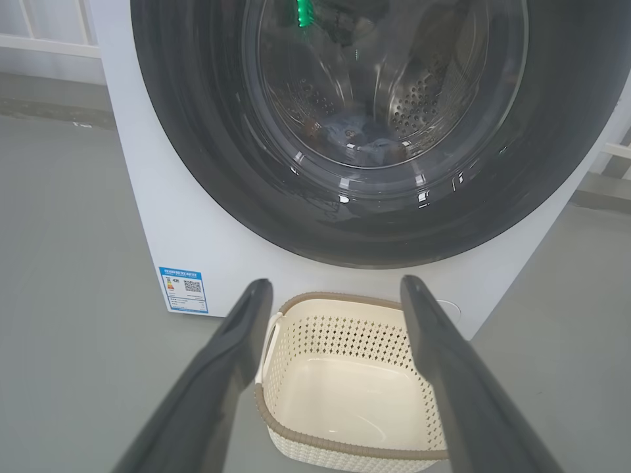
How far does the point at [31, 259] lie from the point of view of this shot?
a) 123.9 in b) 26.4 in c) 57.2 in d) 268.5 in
b

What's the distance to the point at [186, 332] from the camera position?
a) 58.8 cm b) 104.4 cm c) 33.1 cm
a

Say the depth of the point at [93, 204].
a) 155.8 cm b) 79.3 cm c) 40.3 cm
b

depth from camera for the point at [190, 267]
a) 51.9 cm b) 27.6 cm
a

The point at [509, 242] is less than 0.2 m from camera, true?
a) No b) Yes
a

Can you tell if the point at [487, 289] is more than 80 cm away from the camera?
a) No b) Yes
a

